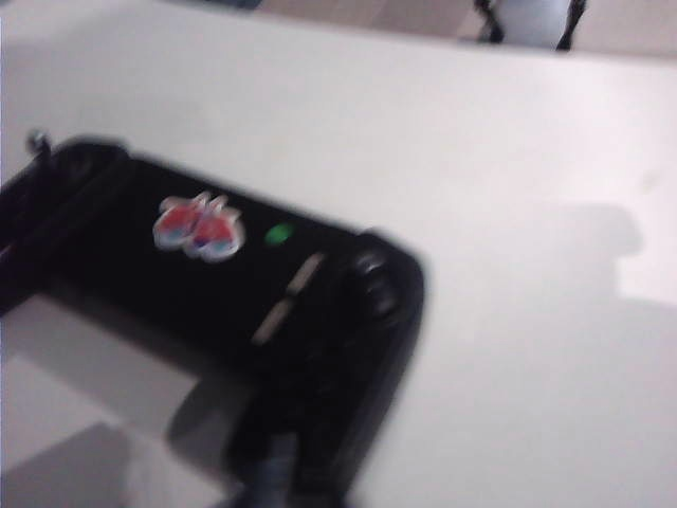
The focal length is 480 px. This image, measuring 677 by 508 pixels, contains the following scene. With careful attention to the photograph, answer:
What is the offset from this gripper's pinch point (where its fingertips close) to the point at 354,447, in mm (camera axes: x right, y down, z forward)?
(12, 26, 62)

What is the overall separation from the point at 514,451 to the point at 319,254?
10.6 centimetres

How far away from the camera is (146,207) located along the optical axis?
0.23 m

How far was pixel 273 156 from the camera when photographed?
0.955ft

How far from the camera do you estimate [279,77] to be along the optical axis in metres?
0.34

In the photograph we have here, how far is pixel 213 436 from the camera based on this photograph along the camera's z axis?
0.627ft

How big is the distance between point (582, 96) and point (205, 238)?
0.24 metres

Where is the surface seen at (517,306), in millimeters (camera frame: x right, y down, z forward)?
(76, 24, 213)

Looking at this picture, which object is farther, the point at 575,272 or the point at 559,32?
the point at 559,32

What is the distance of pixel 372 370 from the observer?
165 millimetres

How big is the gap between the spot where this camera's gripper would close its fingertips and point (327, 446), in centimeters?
6.2

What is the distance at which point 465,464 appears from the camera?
0.577 ft

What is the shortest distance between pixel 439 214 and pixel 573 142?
0.09 meters

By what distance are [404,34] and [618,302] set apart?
174.4 cm

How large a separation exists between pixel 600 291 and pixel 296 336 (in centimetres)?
13.6

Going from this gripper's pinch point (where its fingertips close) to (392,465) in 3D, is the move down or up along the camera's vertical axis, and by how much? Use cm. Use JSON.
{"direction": "down", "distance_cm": 4.1}

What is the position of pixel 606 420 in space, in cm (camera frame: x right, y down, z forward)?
(9.8, 6.3, 18.0)

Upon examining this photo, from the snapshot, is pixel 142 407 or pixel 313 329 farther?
pixel 142 407

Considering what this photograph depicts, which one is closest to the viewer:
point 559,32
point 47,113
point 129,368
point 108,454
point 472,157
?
point 108,454

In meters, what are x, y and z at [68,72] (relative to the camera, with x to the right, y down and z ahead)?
(-0.215, -0.140, 0.376)

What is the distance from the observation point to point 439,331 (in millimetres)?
209

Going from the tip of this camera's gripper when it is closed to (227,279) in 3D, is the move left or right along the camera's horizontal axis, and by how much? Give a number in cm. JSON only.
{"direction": "left", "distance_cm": 4.0}

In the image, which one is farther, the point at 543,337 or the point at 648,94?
the point at 648,94

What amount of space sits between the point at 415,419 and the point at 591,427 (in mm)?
65

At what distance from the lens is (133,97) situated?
34.5cm

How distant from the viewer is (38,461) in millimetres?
193

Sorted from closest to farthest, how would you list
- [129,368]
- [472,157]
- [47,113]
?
[129,368] < [472,157] < [47,113]
